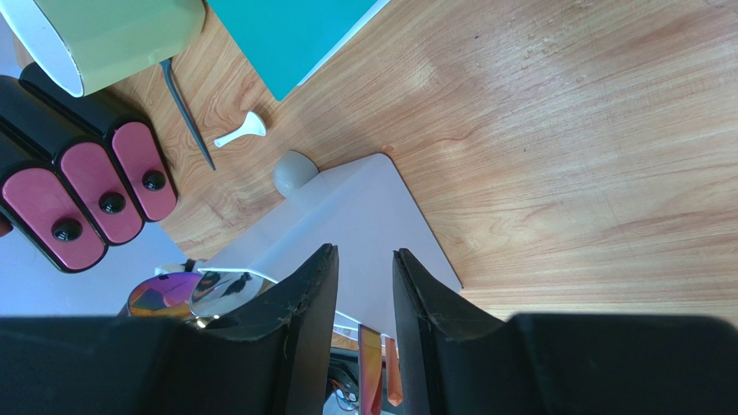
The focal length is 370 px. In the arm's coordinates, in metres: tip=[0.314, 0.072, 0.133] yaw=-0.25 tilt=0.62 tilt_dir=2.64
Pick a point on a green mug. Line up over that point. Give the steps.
Green mug: at (93, 41)
Going straight down, the gripper lands at: (478, 121)
Gap right in the image ≈ -0.221 m
Gap up in the image ≈ 0.037 m
Image right, in the arm's axes = (cos(yaw), sin(yaw)) = (cos(-0.25), sin(-0.25)) = (0.969, -0.247)
Image up, in the arm's axes = (-sin(yaw), cos(yaw)) = (0.247, 0.969)
Move = gap right × image right + gap up × image up = -0.221 × (0.969, -0.247) + 0.037 × (0.247, 0.969) = (-0.205, 0.090) m
New position = tip + move = (0.314, 0.072) + (-0.205, 0.090) = (0.109, 0.162) m
Length of the move = √((-0.205)² + 0.090²) = 0.224 m
Already lined up (within 0.02 m)? 0.224 ≥ 0.02, so no
